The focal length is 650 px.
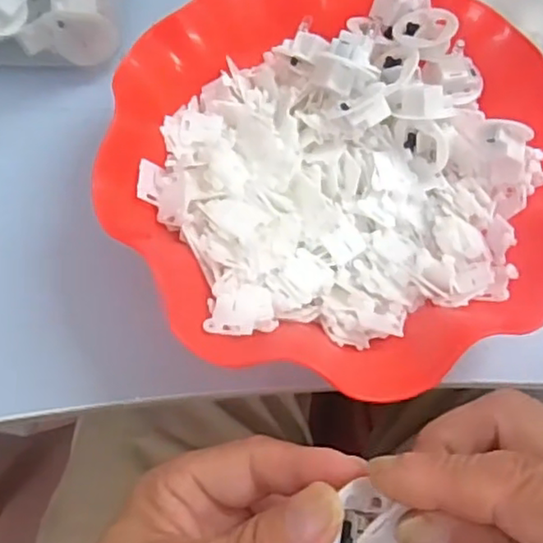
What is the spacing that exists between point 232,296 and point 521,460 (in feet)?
0.452

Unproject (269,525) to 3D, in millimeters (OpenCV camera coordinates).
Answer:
(0, 78, 210)

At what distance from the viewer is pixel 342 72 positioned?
1.013ft

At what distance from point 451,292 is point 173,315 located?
127 mm

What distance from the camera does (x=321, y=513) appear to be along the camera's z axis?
0.206 meters

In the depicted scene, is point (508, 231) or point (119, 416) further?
point (119, 416)

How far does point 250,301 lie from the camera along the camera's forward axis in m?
0.284

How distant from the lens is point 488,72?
331 mm

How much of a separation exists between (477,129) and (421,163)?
0.107 feet

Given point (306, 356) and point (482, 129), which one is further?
point (482, 129)

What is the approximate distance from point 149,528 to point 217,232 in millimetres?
122

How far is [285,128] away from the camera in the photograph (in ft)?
1.057

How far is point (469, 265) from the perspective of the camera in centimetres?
31.1

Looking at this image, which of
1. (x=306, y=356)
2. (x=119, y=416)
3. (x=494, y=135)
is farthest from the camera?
(x=119, y=416)

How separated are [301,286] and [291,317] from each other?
15 millimetres

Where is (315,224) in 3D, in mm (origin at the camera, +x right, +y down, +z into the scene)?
(22, -24, 321)

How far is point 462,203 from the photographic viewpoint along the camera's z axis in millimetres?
318

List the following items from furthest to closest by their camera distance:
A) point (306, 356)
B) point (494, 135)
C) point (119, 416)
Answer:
1. point (119, 416)
2. point (494, 135)
3. point (306, 356)

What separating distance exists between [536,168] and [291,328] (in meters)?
0.145

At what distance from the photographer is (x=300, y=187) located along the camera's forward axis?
32.1cm

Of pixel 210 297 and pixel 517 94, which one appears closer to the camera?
pixel 210 297

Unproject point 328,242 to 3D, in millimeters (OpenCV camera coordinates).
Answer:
(28, -15, 317)

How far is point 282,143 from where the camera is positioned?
0.311 m
